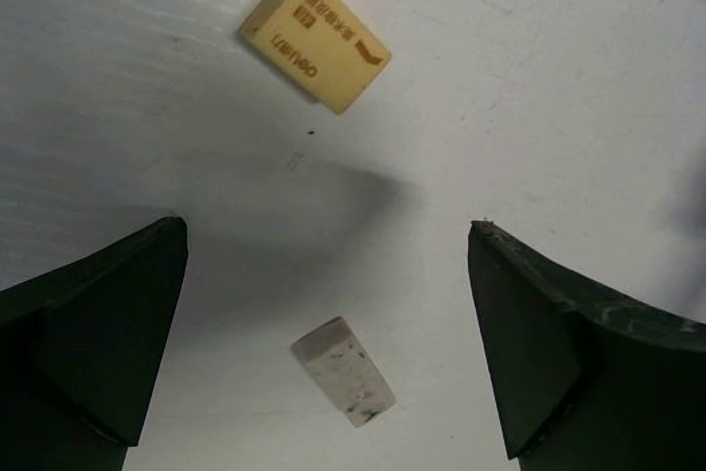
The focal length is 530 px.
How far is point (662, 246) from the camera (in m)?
0.263
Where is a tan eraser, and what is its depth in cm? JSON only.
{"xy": [315, 39], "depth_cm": 12.9}
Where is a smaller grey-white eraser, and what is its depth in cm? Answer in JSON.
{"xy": [344, 370], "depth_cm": 19.7}
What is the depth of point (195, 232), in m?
0.156
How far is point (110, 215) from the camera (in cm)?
14.4
